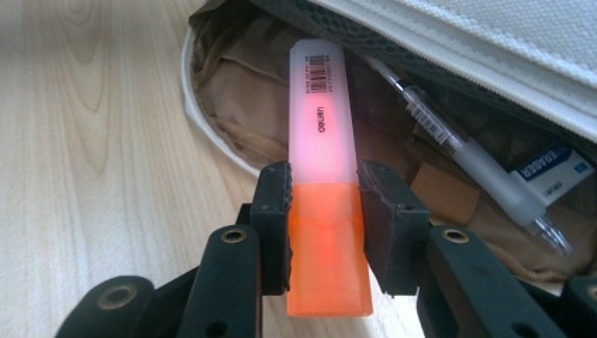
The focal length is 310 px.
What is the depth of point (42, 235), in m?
0.136
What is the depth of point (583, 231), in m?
0.127
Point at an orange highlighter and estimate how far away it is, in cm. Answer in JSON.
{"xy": [330, 289], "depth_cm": 7.2}
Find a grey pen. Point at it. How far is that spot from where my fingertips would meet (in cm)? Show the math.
Where the fingertips would meet: pixel (322, 186), depth ≈ 11.2 cm
Grey pen: pixel (518, 203), depth ≈ 11.8 cm
Forward = object depth - fingertip depth = 11.8 - 11.2 = 0.6 cm
Right of the fingertips ≈ 7.7 cm
Down from the fingertips ≈ 0.7 cm
Straight-line distance = √(forward² + right² + down²) = √(0.6² + 7.7² + 0.7²) = 7.8 cm
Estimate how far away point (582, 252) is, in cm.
12.7
